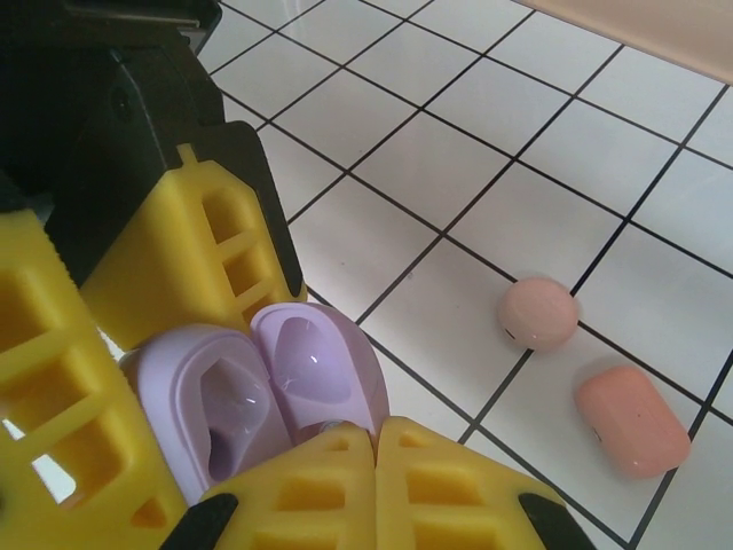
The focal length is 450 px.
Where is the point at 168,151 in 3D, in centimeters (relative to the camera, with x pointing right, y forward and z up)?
(-3.4, 7.8, 2.2)

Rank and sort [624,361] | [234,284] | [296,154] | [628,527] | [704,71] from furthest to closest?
1. [704,71]
2. [296,154]
3. [624,361]
4. [628,527]
5. [234,284]

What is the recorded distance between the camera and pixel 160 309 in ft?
0.309

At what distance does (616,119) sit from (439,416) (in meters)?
0.310

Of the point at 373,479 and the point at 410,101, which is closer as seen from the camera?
the point at 373,479

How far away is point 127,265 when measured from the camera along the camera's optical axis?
0.093m

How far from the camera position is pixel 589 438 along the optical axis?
267 mm

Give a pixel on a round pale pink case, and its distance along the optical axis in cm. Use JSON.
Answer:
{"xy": [538, 313], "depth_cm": 28.8}

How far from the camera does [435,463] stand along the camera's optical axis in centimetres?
7.2

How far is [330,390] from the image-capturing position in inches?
3.37

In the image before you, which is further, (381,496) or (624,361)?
(624,361)

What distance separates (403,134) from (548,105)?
0.446 feet

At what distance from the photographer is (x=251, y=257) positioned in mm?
93

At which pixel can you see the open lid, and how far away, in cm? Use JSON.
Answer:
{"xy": [315, 361], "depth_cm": 8.6}

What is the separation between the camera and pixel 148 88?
0.076 metres

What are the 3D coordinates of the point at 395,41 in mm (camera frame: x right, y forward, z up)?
(31, 467, 247)

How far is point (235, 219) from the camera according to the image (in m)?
0.092

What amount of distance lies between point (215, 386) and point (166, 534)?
0.079 ft

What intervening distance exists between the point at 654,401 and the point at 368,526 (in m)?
0.261
